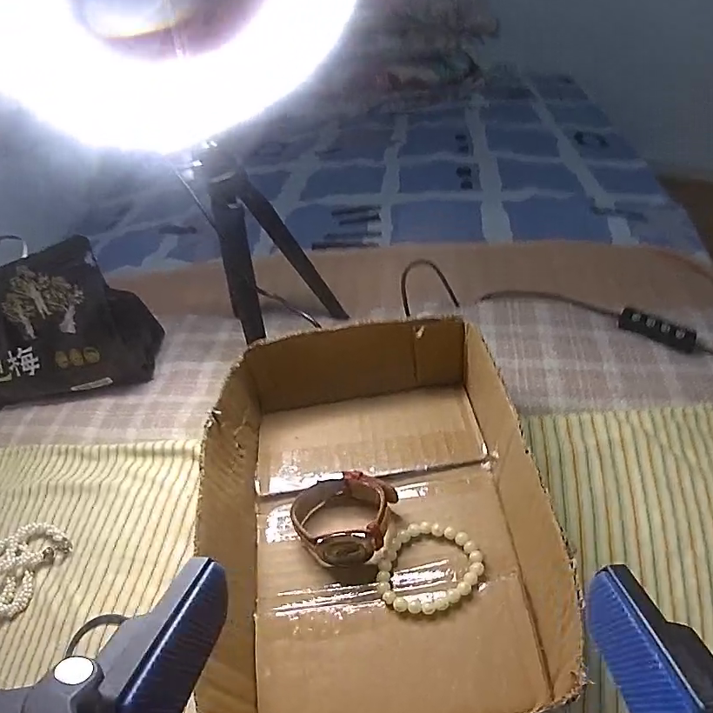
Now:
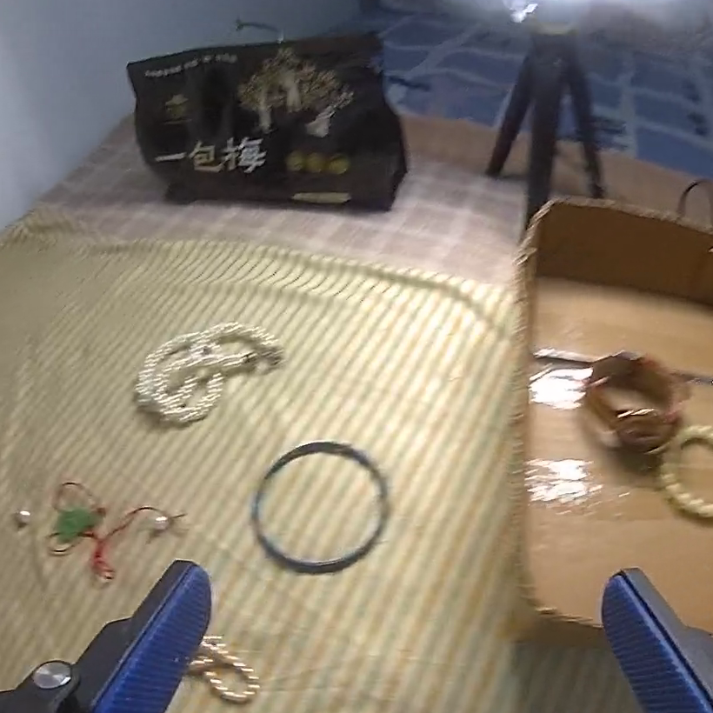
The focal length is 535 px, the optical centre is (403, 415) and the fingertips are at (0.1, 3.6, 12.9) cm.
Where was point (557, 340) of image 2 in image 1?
[278, 477]
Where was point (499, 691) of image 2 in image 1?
out of view
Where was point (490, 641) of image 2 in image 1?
out of view
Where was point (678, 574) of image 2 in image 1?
[408, 677]
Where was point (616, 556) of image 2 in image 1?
[339, 674]
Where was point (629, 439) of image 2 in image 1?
[337, 559]
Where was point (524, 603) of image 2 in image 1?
out of view
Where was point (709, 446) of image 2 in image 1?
[436, 538]
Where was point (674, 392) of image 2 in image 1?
[381, 499]
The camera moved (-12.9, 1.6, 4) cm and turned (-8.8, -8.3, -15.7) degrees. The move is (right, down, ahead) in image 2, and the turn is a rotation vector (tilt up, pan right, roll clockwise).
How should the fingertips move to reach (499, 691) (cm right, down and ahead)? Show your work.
In image 1: out of view, so can't triangulate
Depth ≈ 21.4 cm
Right of the camera ≈ 4.3 cm
Down from the camera ≈ 12.4 cm
Offset = (right, down, depth) - fingertips = (4.3, 12.4, 21.4) - (0.1, 3.6, 12.9) = (4.2, 8.8, 8.5) cm
Is that point where the fingertips would close? no
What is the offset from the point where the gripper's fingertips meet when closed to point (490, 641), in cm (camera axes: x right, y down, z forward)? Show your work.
In image 1: out of view, so can't triangulate
Depth ≈ 22.8 cm
Right of the camera ≈ 4.0 cm
Down from the camera ≈ 10.4 cm
Offset = (right, down, depth) - fingertips = (4.0, 10.4, 22.8) - (0.1, 3.6, 12.9) = (3.9, 6.8, 9.9) cm
Is that point where the fingertips would close? no
